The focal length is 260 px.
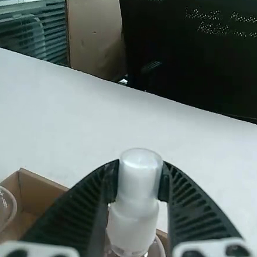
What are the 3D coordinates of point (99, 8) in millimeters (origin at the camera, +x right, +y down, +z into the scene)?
(-124, -522, 1170)

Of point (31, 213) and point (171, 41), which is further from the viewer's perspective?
point (171, 41)

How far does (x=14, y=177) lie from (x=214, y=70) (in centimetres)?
40.9

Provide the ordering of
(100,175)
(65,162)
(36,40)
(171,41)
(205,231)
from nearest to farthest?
1. (205,231)
2. (100,175)
3. (65,162)
4. (171,41)
5. (36,40)

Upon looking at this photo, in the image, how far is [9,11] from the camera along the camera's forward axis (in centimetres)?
96.8

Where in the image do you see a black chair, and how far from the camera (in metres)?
(231, 56), 0.464 metres

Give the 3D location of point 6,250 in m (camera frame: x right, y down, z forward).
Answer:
(-0.034, 0.034, 0.076)

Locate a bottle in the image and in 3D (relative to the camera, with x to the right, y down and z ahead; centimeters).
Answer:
[137,196], at (0.5, 3.3, 12.9)

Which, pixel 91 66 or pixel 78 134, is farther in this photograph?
pixel 91 66

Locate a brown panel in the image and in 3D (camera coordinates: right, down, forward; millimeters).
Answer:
[92,33], at (-159, -422, 1188)

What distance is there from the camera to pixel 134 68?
63.2 centimetres

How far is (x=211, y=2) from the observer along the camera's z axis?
399 millimetres

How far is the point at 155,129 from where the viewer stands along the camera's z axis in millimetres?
389

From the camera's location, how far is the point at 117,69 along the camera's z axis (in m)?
1.50

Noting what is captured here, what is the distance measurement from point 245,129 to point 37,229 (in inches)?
15.66

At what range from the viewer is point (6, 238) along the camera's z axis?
0.23 meters

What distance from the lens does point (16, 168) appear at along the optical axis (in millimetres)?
298

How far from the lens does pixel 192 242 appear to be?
8.0cm

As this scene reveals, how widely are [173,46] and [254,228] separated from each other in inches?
14.45
